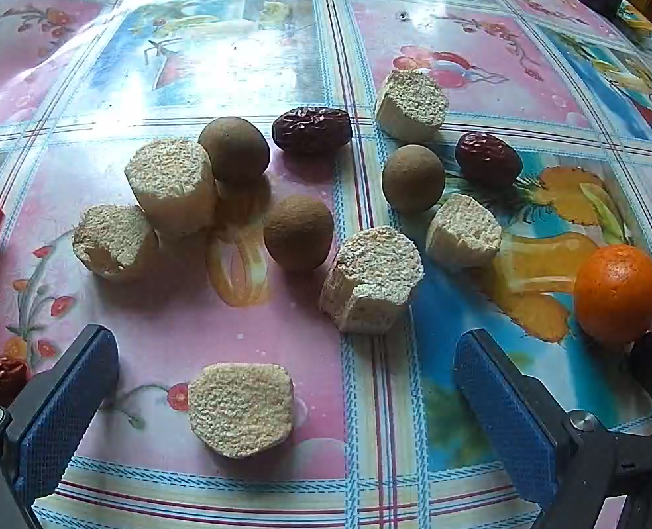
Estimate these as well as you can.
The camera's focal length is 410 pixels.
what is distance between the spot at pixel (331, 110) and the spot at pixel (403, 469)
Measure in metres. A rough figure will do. 0.12 metres.
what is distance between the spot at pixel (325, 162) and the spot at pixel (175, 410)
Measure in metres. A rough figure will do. 0.10 metres.
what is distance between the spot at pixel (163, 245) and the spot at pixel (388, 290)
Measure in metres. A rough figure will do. 0.07 metres.
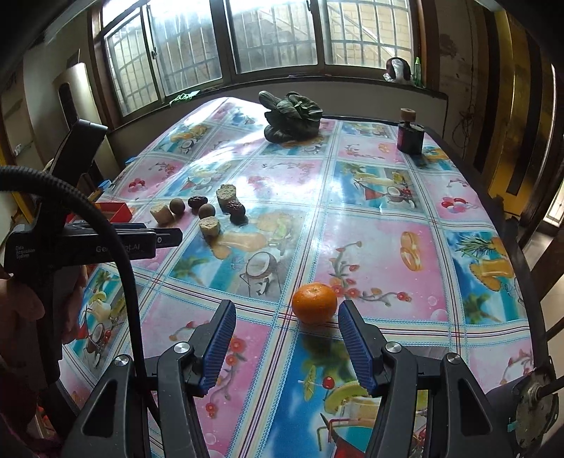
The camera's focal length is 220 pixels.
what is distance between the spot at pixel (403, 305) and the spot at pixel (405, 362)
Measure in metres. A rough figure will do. 0.11 metres.
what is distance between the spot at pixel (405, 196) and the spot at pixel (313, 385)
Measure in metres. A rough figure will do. 0.26 metres.
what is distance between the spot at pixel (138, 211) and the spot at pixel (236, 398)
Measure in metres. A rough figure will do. 0.35 metres.
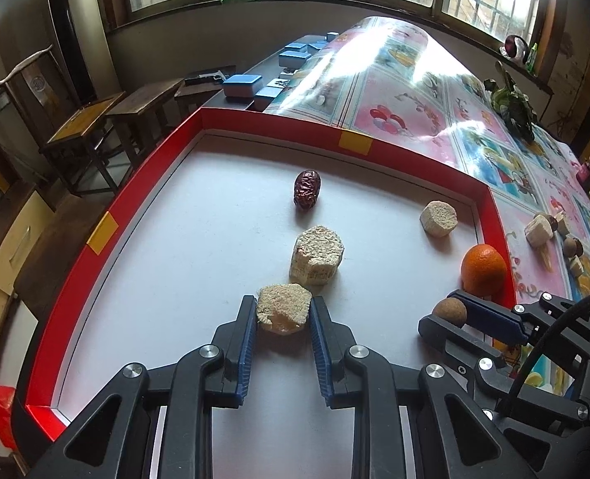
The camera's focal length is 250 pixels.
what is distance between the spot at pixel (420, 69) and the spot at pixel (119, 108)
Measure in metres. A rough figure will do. 1.22 metres.
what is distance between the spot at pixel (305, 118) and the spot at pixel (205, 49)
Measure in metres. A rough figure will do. 1.35 metres.
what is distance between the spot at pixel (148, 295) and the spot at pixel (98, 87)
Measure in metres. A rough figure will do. 1.70 metres.
